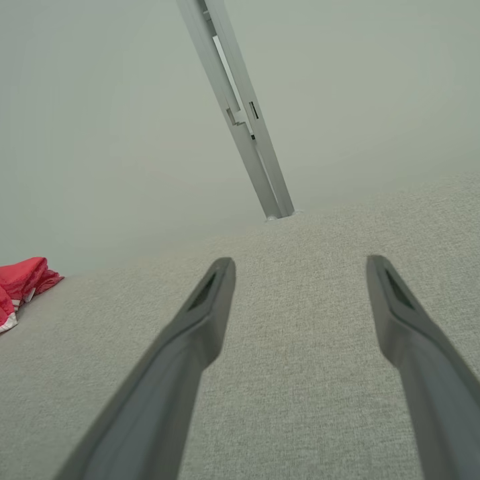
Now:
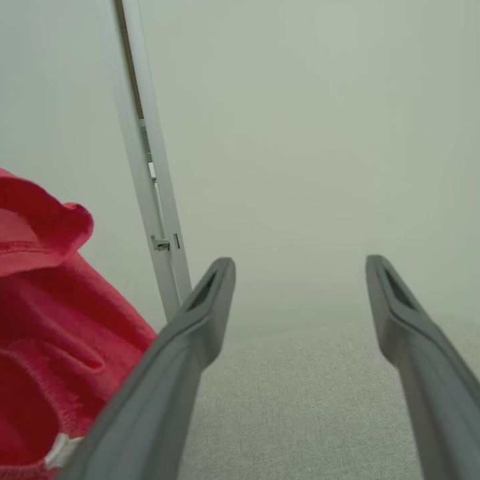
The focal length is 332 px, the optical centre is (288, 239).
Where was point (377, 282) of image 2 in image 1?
on the gripper
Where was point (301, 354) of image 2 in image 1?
[421, 202]
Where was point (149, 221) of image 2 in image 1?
[221, 93]
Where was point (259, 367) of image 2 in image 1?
[373, 220]
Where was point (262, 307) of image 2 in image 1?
[357, 174]
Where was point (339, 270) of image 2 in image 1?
[447, 117]
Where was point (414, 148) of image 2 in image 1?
out of view
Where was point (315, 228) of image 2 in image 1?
[415, 66]
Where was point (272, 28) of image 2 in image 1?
out of view
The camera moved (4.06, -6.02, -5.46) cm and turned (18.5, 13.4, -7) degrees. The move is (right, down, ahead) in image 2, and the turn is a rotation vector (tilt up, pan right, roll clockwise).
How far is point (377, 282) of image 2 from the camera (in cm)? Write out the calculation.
In image 1: it moves with the camera, so can't triangulate
Depth ≈ 9.8 cm
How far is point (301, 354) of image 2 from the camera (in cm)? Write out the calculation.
In image 1: (421, 202)
Lens distortion: small
With the camera's turn undone = (421, 202) rotated by (-18.5, -13.4, 7) degrees = (336, 321)
Parallax in x = 336 - 301 = 35 px
Pixels from centre = 336 - 288 = 48 px
Depth = (focal length × move right - pixels from centre × move ahead) / parallax = (332 × 4.06 - 48 × (-5.46)) / 35 = (1347.92 - (-262.08)) / 35 = 1610 / 35 = 46.0 cm
